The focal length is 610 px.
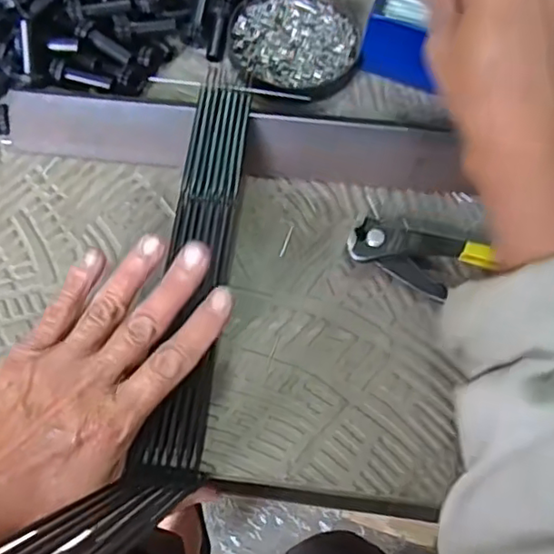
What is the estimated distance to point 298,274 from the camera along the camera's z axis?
1.120 ft

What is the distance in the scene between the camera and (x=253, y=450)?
0.30m

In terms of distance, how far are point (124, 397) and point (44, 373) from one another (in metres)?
0.04

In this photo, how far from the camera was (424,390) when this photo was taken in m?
0.32

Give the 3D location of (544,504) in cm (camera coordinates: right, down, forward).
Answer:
(10.3, 8.8, 23.7)

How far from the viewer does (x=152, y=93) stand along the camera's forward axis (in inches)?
15.43

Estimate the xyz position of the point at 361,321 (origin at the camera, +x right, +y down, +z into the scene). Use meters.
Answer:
(0.046, 0.024, 0.332)

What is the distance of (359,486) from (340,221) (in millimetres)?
146

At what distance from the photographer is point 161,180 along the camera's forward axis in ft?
1.19

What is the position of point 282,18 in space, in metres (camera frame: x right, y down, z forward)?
(0.004, -0.171, 0.405)

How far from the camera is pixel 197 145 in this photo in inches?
13.46

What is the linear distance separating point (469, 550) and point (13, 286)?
263mm

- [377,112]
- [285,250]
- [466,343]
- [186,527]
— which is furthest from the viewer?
[186,527]

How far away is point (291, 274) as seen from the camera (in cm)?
34.2

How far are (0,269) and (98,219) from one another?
0.196ft

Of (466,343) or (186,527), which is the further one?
(186,527)

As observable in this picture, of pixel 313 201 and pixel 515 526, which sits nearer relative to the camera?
pixel 515 526

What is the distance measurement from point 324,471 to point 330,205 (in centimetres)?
15.1

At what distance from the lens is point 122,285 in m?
0.29

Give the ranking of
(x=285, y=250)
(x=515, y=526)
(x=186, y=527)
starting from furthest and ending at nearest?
1. (x=186, y=527)
2. (x=285, y=250)
3. (x=515, y=526)

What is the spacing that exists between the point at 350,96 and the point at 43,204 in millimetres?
201

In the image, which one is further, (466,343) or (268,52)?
(268,52)

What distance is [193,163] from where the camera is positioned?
0.34m
